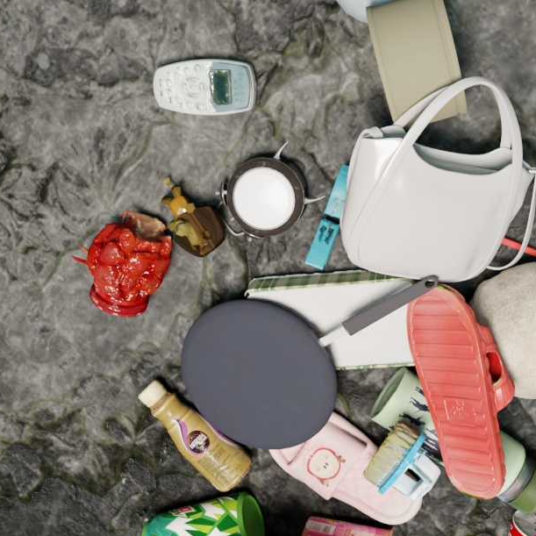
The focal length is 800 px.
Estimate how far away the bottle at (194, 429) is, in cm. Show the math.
Opposite edges: (145, 387), (241, 480)
Real span across the view: about 17.0 cm
Span in the image = sqrt((241 - 145)^2 + (480 - 387)^2) = 134 px
Depth = focal length * real span / span in the image = 800 * 17.0 / 134 = 101.5 cm
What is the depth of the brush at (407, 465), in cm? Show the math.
Opposite edges: (421, 432), (381, 493)
Real span across the view: about 8.5 cm
Span in the image = sqrt((421 - 381)^2 + (493 - 432)^2) = 73 px
Depth = focal length * real span / span in the image = 800 * 8.5 / 73 = 93.2 cm
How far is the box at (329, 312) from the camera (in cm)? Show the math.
Opposite edges: (246, 288), (411, 284)
Real span across the view: about 19.6 cm
Span in the image = sqrt((411 - 246)^2 + (288 - 284)^2) = 165 px
Depth = focal length * real span / span in the image = 800 * 19.6 / 165 = 95.0 cm
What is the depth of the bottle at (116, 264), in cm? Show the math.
Opposite edges: (93, 304), (170, 236)
Real span across the view: about 12.0 cm
Span in the image = sqrt((170 - 93)^2 + (304 - 236)^2) = 103 px
Depth = focal length * real span / span in the image = 800 * 12.0 / 103 = 93.2 cm
